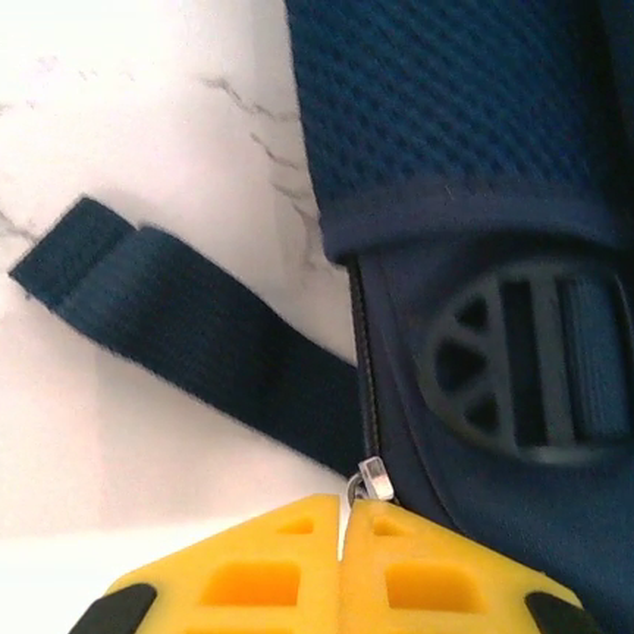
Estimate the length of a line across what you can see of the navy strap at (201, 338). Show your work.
Real span ≈ 2.8 cm
Opposite edges: (175, 385), (234, 279)
Span in the image = √((234 - 175)² + (385 - 279)²) = 121 px
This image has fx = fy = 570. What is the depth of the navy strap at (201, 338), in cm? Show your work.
Distance from the camera = focal length × real span / span in the image = 570 × 2.8 / 121 = 13.2 cm
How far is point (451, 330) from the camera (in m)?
0.095
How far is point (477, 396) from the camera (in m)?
0.094
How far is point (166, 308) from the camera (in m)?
0.124
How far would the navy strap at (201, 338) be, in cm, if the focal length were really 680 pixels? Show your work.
Distance from the camera = focal length × real span / span in the image = 680 × 2.8 / 121 = 15.7 cm
